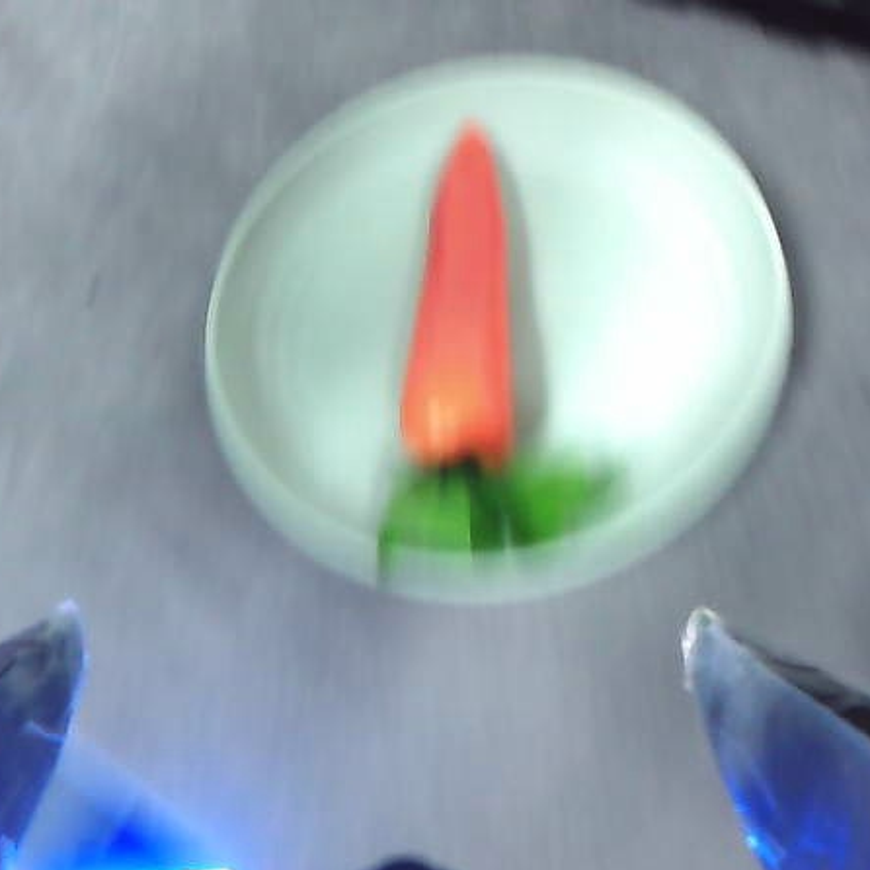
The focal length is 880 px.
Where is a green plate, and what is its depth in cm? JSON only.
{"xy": [652, 316], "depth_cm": 31.2}
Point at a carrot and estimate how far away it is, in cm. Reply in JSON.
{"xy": [457, 385], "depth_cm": 28.1}
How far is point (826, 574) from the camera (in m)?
0.28
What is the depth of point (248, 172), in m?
0.37
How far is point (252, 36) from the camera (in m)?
0.39
